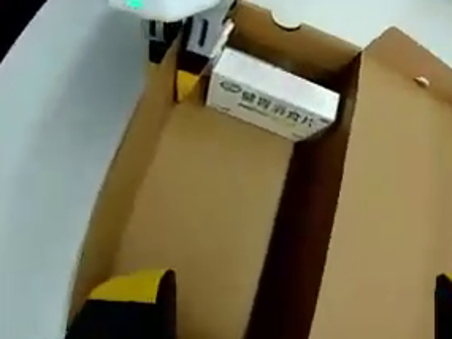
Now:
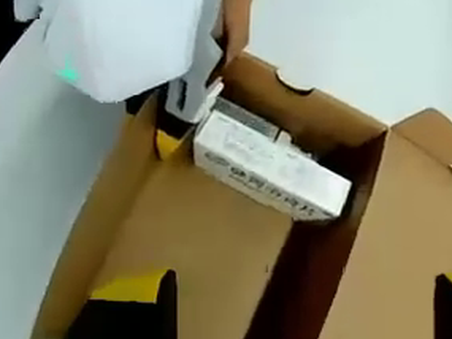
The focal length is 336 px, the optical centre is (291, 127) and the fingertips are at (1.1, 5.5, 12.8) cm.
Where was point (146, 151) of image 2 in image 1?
[167, 95]
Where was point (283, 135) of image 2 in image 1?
[279, 66]
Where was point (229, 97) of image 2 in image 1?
[232, 43]
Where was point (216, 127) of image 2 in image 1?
[228, 62]
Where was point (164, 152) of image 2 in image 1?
[181, 95]
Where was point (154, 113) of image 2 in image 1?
[176, 57]
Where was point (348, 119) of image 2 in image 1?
[330, 47]
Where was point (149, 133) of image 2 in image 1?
[171, 78]
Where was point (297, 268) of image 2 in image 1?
[304, 178]
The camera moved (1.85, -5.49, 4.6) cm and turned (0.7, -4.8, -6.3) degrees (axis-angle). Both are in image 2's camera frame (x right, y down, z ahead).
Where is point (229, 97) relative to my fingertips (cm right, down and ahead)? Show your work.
Same point in image 1: (232, 43)
Lens distortion: small
With the camera's turn undone = (232, 43) rotated by (-0.7, 4.8, 6.3) degrees = (270, 44)
Parallax in y = 44 - 97 = -53 px
Pixels from centre = 44 - 127 = -83 px
Depth = (focal length * move down - pixels from centre * move ahead) / parallax = (336 * (-5.49) - (-83) * 4.6) / (-53) = (-1844.64 - (-381.8)) / (-53) = -1462.84 / (-53) = 27.6 cm
Right of the camera = (x - centre x) * depth / focal length = (229 - 291) * 27.6 / 336 = -5.1 cm
Down from the camera = (y - centre y) * depth / focal length = (97 - 127) * 27.6 / 336 = -2.5 cm
Offset = (right, down, depth) - fingertips = (-5.1, -2.5, 27.6) - (1.1, 5.5, 12.8) = (-6.2, -8.0, 14.8) cm
Would the fingertips close on that exact spot? no
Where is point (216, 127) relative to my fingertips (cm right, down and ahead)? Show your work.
Same point in image 1: (228, 62)
Lens distortion: small
With the camera's turn undone = (228, 62) rotated by (-0.7, 4.8, 6.3) degrees = (264, 62)
Parallax in y = 62 - 127 = -65 px
Pixels from centre = 62 - 127 = -65 px
Depth = (focal length * move down - pixels from centre * move ahead) / parallax = (336 * (-5.49) - (-65) * 4.6) / (-65) = (-1844.64 - (-299)) / (-65) = -1545.64 / (-65) = 23.8 cm
Right of the camera = (x - centre x) * depth / focal length = (216 - 291) * 23.8 / 336 = -5.3 cm
Down from the camera = (y - centre y) * depth / focal length = (127 - 127) * 23.8 / 336 = 0.0 cm
Offset = (right, down, depth) - fingertips = (-5.3, 0.0, 23.8) - (1.1, 5.5, 12.8) = (-6.4, -5.5, 11.0) cm
Would the fingertips close on that exact spot? no
